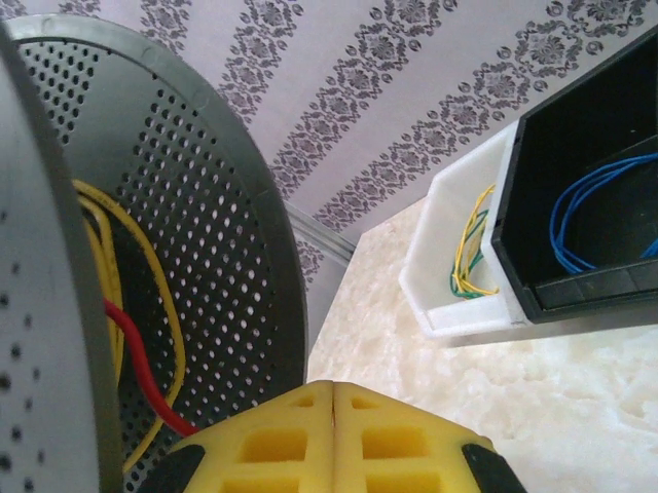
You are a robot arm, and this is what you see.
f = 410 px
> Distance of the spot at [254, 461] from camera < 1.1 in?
no
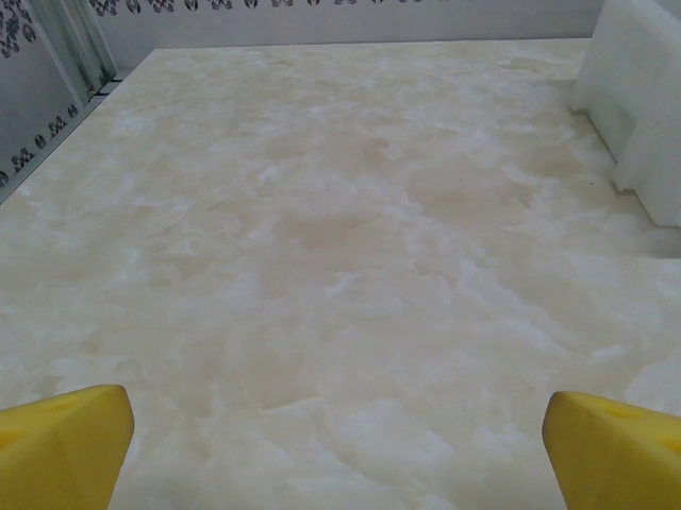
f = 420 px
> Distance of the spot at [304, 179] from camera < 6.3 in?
no
